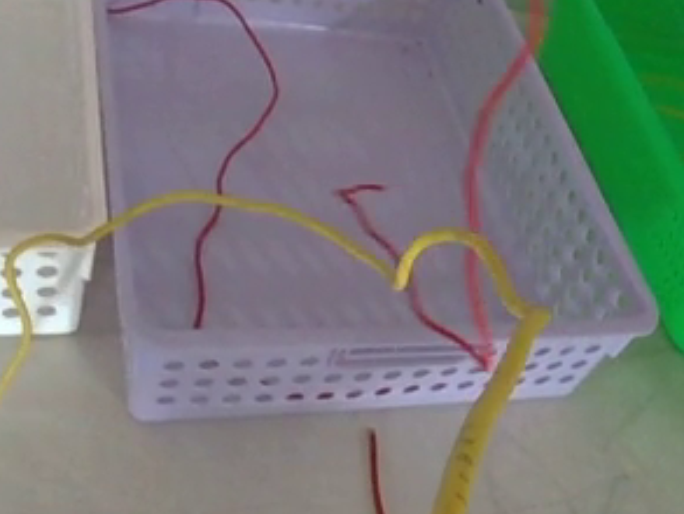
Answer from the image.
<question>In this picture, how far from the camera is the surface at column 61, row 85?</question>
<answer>55.1 cm.</answer>
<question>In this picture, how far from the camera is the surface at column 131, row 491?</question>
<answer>40.3 cm.</answer>
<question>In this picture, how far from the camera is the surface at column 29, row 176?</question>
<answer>50.0 cm.</answer>
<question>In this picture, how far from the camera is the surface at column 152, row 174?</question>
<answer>52.4 cm.</answer>
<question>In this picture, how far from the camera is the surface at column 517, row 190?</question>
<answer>55.6 cm.</answer>
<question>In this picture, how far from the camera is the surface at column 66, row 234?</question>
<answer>38.0 cm.</answer>
